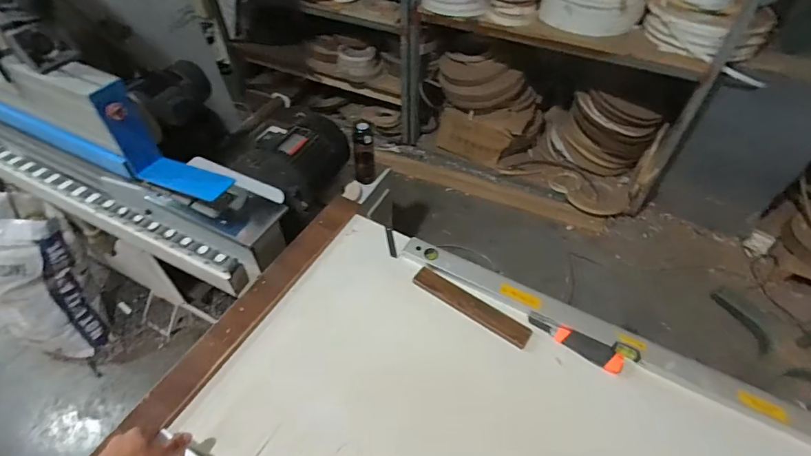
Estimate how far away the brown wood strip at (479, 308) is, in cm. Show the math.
Edge pixels: (416, 273), (528, 340)
True size ~ 27.5 cm
Size in pixels = sqrt((528 - 416)**2 + (340 - 273)**2) = 131 px
Focal length ~ 430 px
Distance from the camera = focal length * true size / size in pixels = 430 * 27.5 / 131 = 90.3 cm
